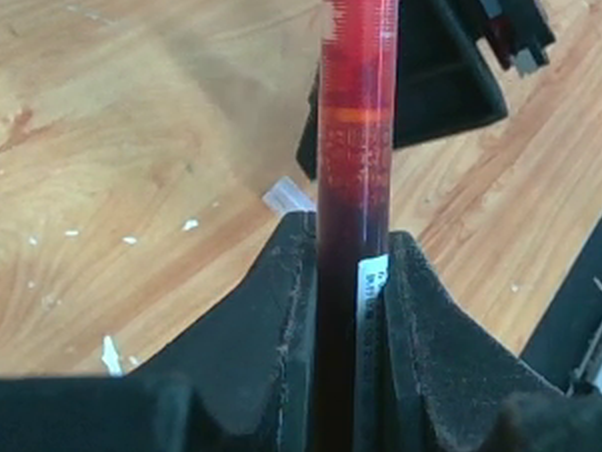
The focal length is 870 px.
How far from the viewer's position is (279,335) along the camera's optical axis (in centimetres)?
9.5

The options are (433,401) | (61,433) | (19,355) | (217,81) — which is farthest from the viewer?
(217,81)

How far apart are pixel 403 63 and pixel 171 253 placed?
0.364ft

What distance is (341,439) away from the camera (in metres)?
0.11

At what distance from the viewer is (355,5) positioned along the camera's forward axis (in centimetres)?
10.4

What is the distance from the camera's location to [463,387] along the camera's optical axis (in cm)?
8.0

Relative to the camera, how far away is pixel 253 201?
1.171 ft

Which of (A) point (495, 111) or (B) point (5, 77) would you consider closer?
(A) point (495, 111)

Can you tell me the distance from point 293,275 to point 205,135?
0.25m

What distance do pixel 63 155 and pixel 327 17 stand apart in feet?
0.77

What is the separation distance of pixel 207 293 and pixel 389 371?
239mm

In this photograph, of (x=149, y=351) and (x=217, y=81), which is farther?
(x=217, y=81)

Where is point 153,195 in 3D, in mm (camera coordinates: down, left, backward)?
(-12, 56, -334)

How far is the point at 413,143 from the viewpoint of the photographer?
303 mm

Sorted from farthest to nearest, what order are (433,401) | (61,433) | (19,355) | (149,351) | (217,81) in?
1. (217,81)
2. (149,351)
3. (19,355)
4. (433,401)
5. (61,433)

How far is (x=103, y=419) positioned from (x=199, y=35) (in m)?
0.37

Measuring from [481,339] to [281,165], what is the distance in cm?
28.5

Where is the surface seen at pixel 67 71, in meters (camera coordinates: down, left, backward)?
(-0.061, 0.092, -0.342)

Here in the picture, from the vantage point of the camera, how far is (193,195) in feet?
1.13

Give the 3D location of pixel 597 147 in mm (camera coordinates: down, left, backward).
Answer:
(-48, -180, -513)

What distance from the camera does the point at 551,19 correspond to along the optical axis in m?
0.57

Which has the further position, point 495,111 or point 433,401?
point 495,111

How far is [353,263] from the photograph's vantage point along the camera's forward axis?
0.11 meters
